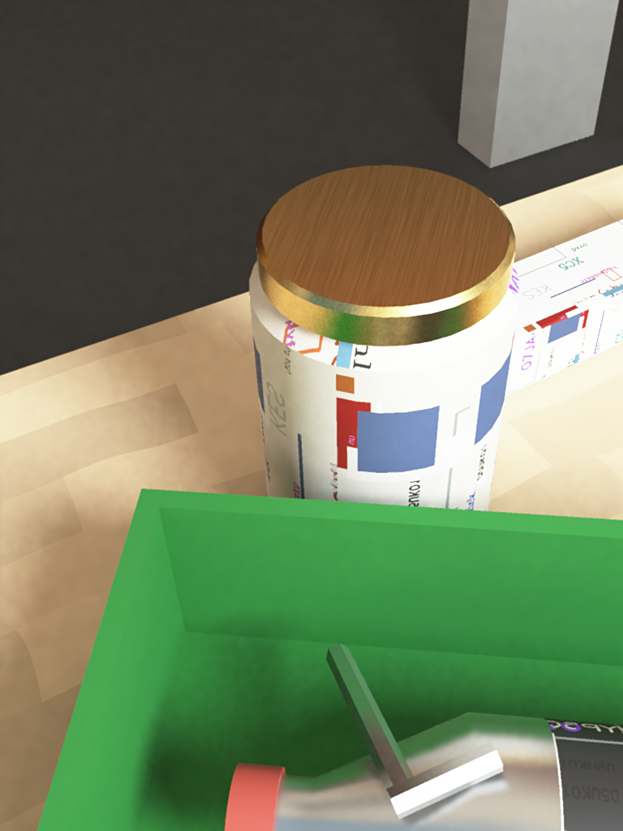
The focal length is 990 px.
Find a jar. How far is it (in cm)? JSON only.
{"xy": [384, 337], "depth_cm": 28.9}
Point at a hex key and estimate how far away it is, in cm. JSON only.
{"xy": [391, 757], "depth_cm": 26.2}
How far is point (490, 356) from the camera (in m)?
0.307
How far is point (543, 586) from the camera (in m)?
0.326
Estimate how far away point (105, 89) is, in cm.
240.1
